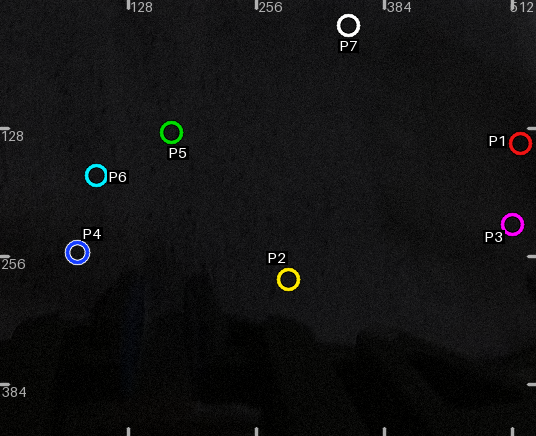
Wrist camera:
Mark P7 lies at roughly 22 centimetres from the camera.
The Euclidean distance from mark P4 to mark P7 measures 13 centimetres.
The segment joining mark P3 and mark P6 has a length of 15 centimetres.
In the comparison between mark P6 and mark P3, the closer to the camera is mark P6.
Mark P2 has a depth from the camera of 17 centimetres.
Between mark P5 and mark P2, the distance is 6 centimetres.
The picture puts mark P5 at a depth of 17 centimetres.
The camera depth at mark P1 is 23 centimetres.
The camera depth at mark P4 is 15 centimetres.
